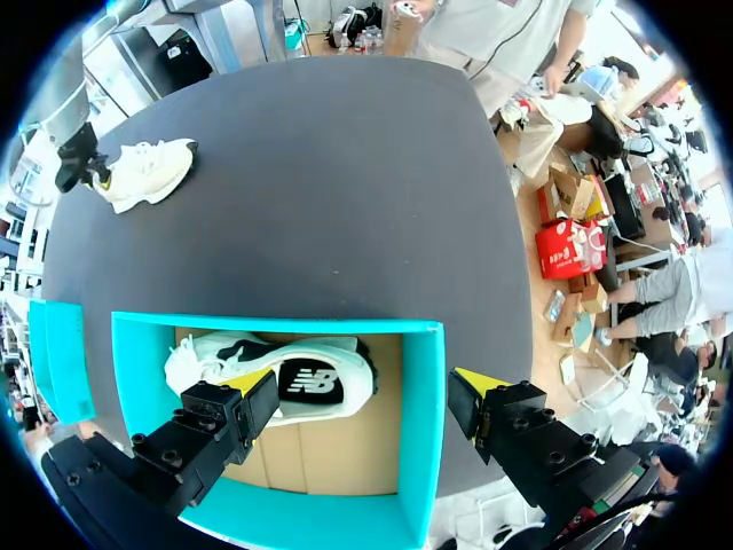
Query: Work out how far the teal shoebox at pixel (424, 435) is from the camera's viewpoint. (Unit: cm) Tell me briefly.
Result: Somewhere near 20.4 cm.
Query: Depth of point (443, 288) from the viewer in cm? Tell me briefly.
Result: About 34.1 cm from the camera.
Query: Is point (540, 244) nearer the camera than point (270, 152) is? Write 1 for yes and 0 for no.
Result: 0
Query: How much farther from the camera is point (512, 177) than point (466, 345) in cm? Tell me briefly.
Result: About 84.7 cm further away.
